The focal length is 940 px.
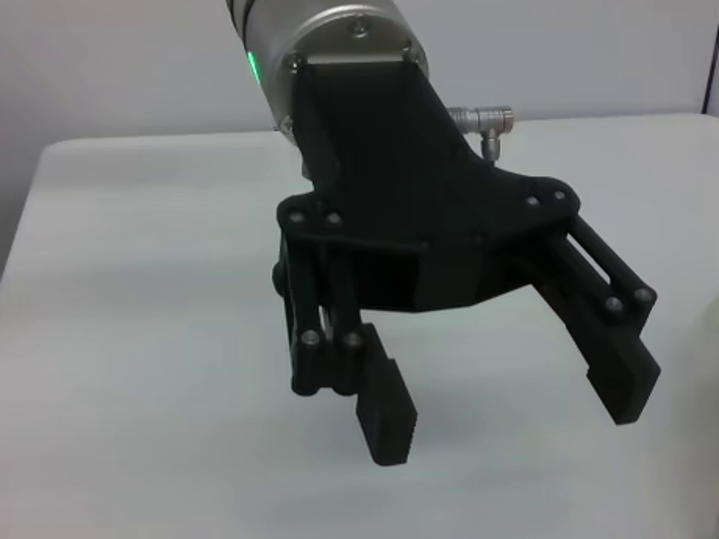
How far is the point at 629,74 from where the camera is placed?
861 mm

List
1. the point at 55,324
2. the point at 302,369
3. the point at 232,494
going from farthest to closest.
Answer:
the point at 55,324 > the point at 232,494 > the point at 302,369

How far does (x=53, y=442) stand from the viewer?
1.440 ft

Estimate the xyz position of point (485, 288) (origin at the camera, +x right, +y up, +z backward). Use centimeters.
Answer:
(3.8, -0.6, -28.6)

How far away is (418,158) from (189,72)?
0.544 metres

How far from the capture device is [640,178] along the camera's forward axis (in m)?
0.736

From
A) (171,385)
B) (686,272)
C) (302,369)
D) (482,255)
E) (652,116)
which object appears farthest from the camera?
(652,116)

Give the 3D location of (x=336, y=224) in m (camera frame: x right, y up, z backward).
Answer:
(-0.006, 0.013, -0.266)

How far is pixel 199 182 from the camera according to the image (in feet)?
2.354

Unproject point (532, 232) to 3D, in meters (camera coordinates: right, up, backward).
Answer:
(0.051, 0.011, -0.276)

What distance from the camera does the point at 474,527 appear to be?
1.274 feet

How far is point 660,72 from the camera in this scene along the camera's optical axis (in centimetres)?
86.5

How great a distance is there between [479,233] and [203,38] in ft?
1.860

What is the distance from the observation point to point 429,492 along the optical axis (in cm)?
40.8

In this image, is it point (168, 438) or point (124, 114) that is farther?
point (124, 114)

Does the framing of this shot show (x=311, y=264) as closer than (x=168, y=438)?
Yes

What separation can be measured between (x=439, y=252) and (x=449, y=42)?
58.8 cm

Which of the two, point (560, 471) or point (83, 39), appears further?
point (83, 39)

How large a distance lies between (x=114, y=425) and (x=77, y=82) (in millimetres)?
416

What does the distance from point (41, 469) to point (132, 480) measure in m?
0.041

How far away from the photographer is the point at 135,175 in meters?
0.724

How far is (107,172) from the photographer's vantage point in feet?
2.393

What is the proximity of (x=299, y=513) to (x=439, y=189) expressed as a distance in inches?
7.01
